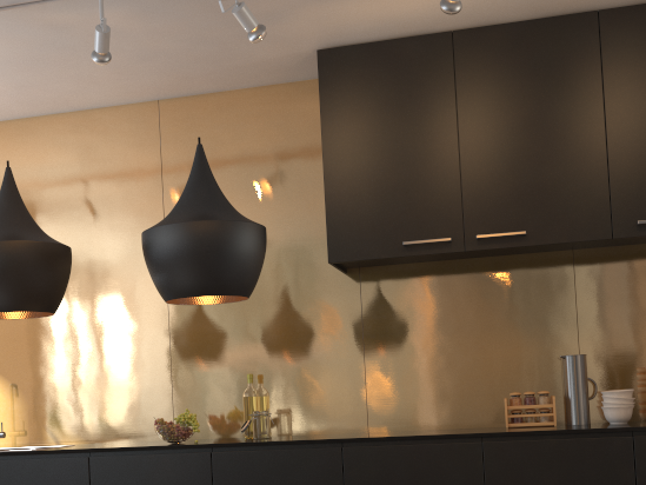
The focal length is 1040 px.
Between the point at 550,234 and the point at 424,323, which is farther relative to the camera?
the point at 424,323

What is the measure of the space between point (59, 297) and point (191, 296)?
0.54m

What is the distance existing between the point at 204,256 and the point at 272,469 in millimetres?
1856

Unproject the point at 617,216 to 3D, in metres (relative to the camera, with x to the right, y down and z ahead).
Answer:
(1.32, -0.11, 4.88)

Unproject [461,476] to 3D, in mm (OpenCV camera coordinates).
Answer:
(620, 1038, 4614)

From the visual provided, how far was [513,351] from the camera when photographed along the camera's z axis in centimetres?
534

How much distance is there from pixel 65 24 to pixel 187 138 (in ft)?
4.18

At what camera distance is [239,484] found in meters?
4.79

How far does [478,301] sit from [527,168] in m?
0.78

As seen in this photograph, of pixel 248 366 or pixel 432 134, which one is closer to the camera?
pixel 432 134

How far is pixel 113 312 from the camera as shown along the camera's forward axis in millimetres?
5771

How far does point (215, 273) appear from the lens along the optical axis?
10.6 feet

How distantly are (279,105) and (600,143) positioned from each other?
5.66 feet

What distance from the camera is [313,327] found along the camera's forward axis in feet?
18.2

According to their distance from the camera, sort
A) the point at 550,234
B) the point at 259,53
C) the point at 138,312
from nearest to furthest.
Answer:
the point at 550,234, the point at 259,53, the point at 138,312

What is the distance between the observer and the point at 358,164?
202 inches

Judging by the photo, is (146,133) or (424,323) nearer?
(424,323)

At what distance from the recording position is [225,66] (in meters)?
5.42

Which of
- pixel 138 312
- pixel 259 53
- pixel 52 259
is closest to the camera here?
pixel 52 259

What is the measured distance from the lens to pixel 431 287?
17.9 ft

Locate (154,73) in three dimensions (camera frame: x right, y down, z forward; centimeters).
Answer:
(-87, -86, 544)

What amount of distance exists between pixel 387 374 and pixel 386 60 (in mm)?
1576

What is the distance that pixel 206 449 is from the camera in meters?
4.87
